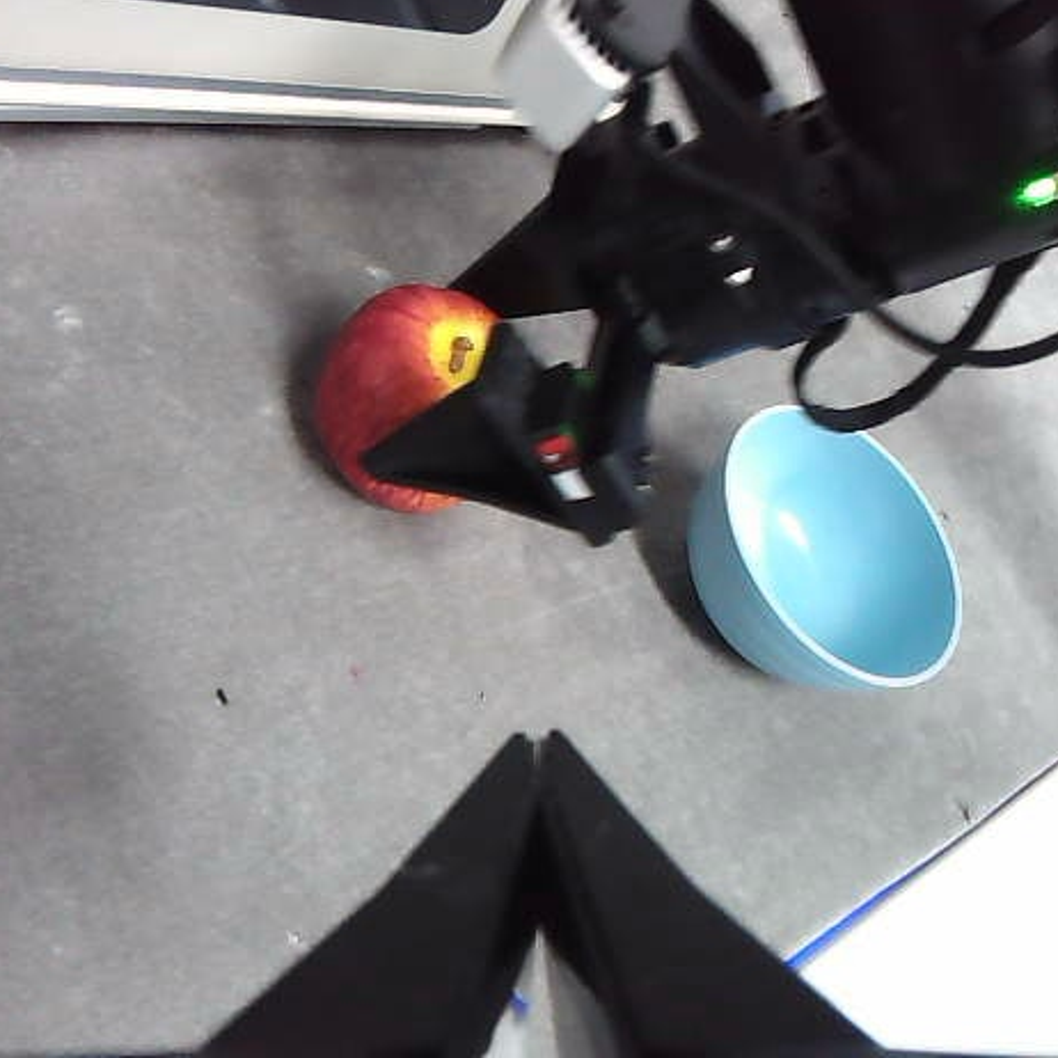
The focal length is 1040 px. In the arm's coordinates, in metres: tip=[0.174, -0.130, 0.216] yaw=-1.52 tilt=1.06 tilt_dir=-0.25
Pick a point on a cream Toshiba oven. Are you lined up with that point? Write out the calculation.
Cream Toshiba oven: pixel (136, 62)
Where the gripper would land if lowered straight down: (182, 1038)
Gap right in the picture: about -0.083 m
Gap up in the picture: about 0.284 m
Picture right, in the arm's axes = (cos(yaw), sin(yaw)) = (cos(-1.52), sin(-1.52)) = (0.051, -0.999)
Picture up, in the arm's axes = (-sin(yaw), cos(yaw)) = (0.999, 0.051)
Move = gap right * picture right + gap up * picture up = -0.083 * (0.051, -0.999) + 0.284 * (0.999, 0.051) = (0.279, 0.097) m
New position = tip + move = (0.174, -0.130) + (0.279, 0.097) = (0.453, -0.033) m
Length of the move = sqrt(0.279^2 + 0.097^2) = 0.295 m
Lined up (within 0.02 m)? 0.295 >= 0.02, so no
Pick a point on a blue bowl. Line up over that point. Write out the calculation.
Blue bowl: pixel (827, 553)
Where the gripper would land if lowered straight down: (182, 1038)
Gap right in the picture: about 0.241 m
Gap up in the picture: about 0.209 m
Picture right, in the arm's axes = (cos(yaw), sin(yaw)) = (cos(-1.52), sin(-1.52)) = (0.051, -0.999)
Picture up, in the arm's axes = (-sin(yaw), cos(yaw)) = (0.999, 0.051)
Move = gap right * picture right + gap up * picture up = 0.241 * (0.051, -0.999) + 0.209 * (0.999, 0.051) = (0.221, -0.230) m
New position = tip + move = (0.174, -0.130) + (0.221, -0.230) = (0.395, -0.360) m
Length of the move = sqrt(0.221^2 + (-0.230)^2) = 0.319 m
Lined up to begin with (within 0.02 m)? 0.319 >= 0.02, so no
